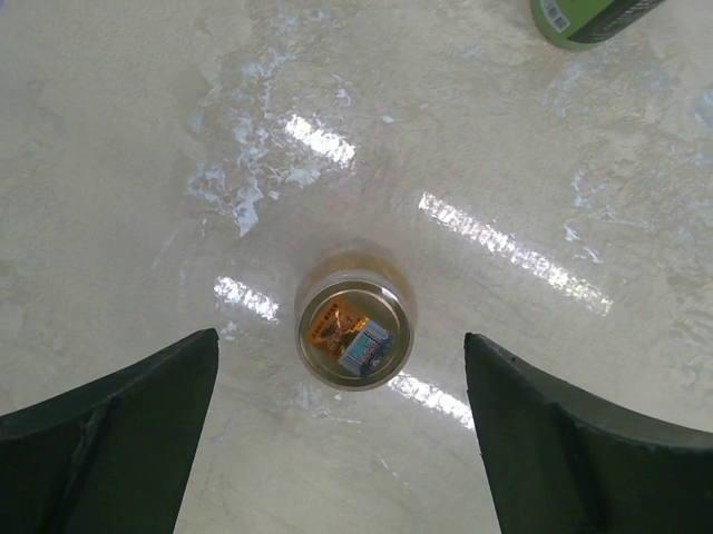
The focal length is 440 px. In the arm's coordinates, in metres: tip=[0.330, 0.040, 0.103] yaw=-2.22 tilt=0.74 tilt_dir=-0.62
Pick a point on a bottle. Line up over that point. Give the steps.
Bottle: at (575, 25)
Spot straight below the gripper: (343, 322)
Gap right in the image ≈ 0.103 m
Gap up in the image ≈ 0.131 m
Image right, in the arm's axes = (cos(yaw), sin(yaw)) = (cos(-2.22), sin(-2.22)) = (-0.605, -0.797)
Image up, in the arm's axes = (-sin(yaw), cos(yaw)) = (0.797, -0.605)
Move = gap right × image right + gap up × image up = 0.103 × (-0.605, -0.797) + 0.131 × (0.797, -0.605) = (0.042, -0.161) m
Target = tip + move = (0.330, 0.040) + (0.042, -0.161) = (0.372, -0.121) m
Length of the move = √(0.042² + (-0.161)²) = 0.166 m
Lined up before moving (within 0.02 m)? 0.166 ≥ 0.02, so no
